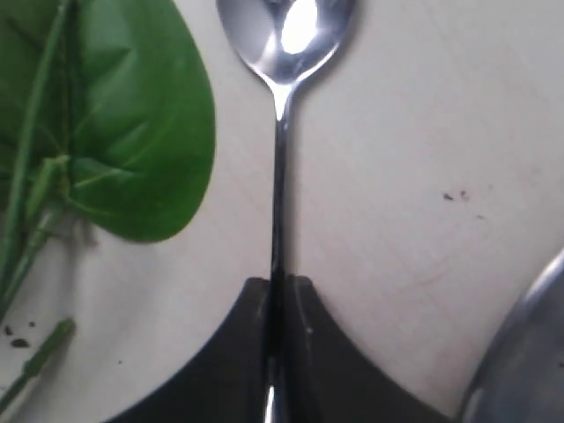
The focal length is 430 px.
From where this photo was taken, how far away is the spot at (x=123, y=211)? Answer in a sentence. Answer: Along the camera's viewing axis, the spot at (x=123, y=211) is 0.122 m out.
Estimate the distance from the camera to the spot at (x=124, y=15). Answer in a sentence. Answer: Measured from the camera, the spot at (x=124, y=15) is 0.118 m away.
From the camera, how far is the spot at (x=228, y=79)? Answer in a sentence. Answer: The range from the camera to the spot at (x=228, y=79) is 0.125 m.
Measure the straight-line distance from the spot at (x=123, y=233) to the spot at (x=124, y=15). Answer in a sentence. Answer: The actual distance between the spot at (x=123, y=233) and the spot at (x=124, y=15) is close to 0.060 m.
Camera distance of the spot at (x=67, y=63)? Answer in a sentence. Answer: The spot at (x=67, y=63) sits 0.115 m from the camera.
What depth does the camera see the spot at (x=472, y=309) at? Answer in a sentence. Answer: The depth of the spot at (x=472, y=309) is 0.127 m.
